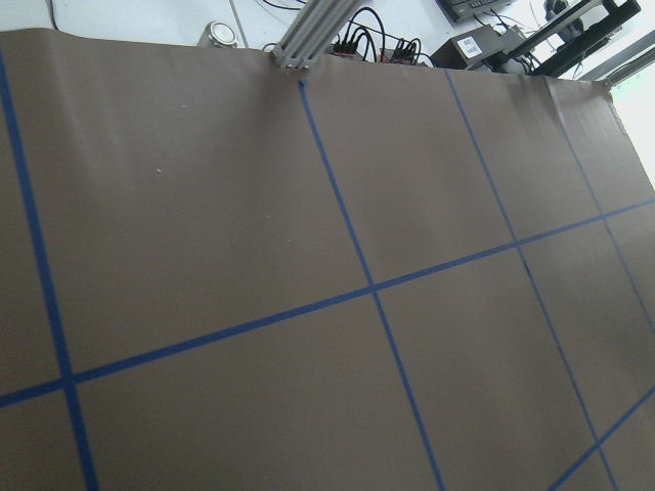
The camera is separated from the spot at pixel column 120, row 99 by 58.5 centimetres.
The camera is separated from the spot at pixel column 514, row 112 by 109.5 centimetres.
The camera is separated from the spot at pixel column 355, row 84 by 83.0 centimetres.
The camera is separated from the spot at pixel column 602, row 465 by 84.1 centimetres.
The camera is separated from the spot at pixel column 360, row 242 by 71.2 centimetres.
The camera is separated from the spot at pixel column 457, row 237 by 83.7 centimetres.
